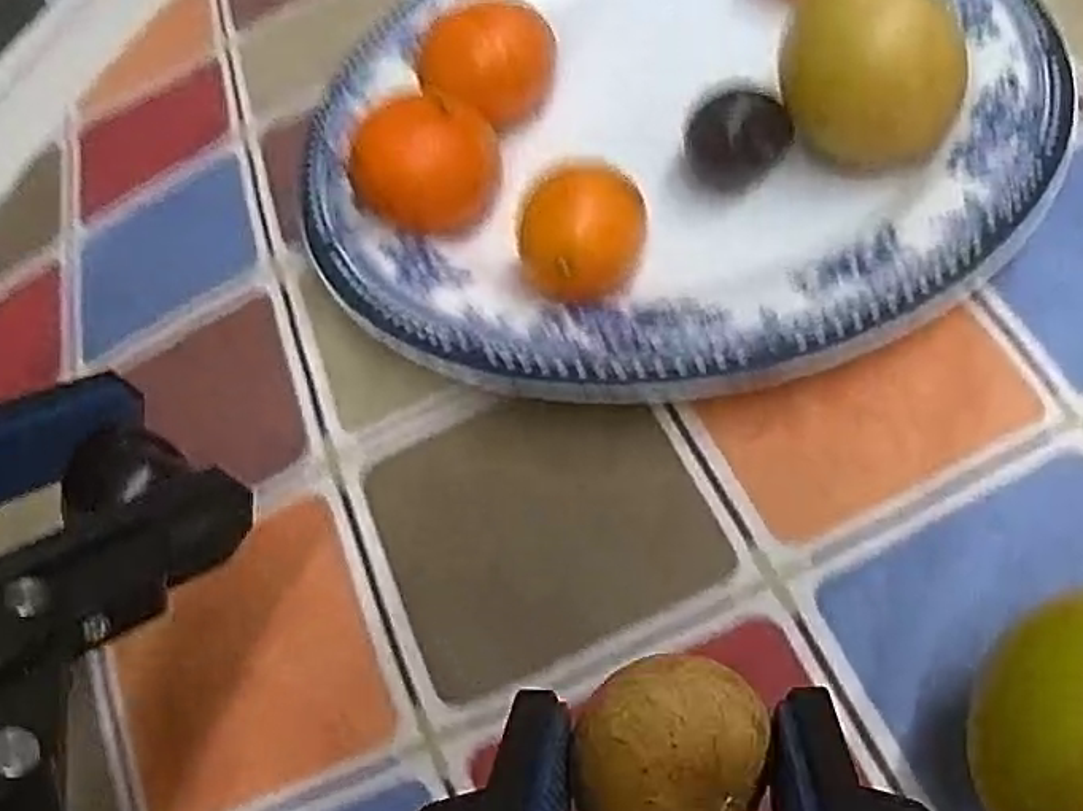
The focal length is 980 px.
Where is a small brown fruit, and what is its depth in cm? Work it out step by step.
Pixel: (676, 727)
Opposite edges: (575, 758), (764, 765)
Apparent size = sqrt((764 - 575)**2 + (765 - 758)**2) = 189 px
Actual size ~ 2.2 cm
Depth = focal length * actual size / apparent size = 980 * 2.2 / 189 = 11.4 cm
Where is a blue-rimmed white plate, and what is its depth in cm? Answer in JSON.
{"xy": [792, 275], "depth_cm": 22.0}
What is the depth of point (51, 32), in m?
0.396
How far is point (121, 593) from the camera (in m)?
0.126
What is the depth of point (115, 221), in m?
0.294
